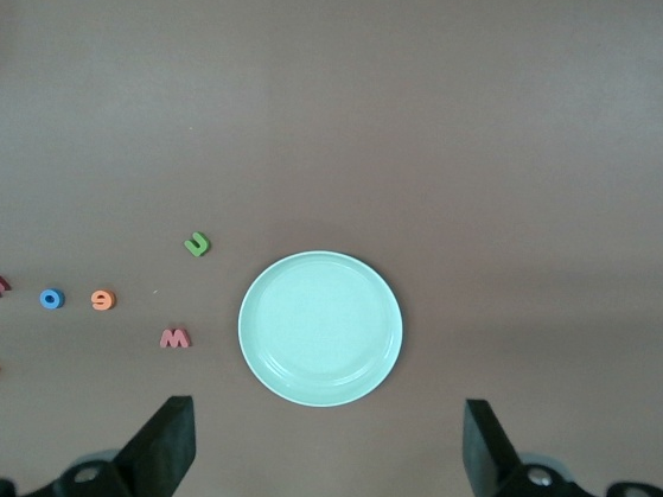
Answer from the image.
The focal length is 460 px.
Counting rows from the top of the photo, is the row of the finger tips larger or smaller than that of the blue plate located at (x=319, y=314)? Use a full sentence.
The row number is larger for the finger tips.
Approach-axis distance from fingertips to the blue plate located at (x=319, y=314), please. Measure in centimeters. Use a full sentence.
Looking down the gripper's axis, the fingertips are behind the blue plate by 40.2 cm.
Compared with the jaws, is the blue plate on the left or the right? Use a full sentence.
To grasp the blue plate, the jaws have to slide left.
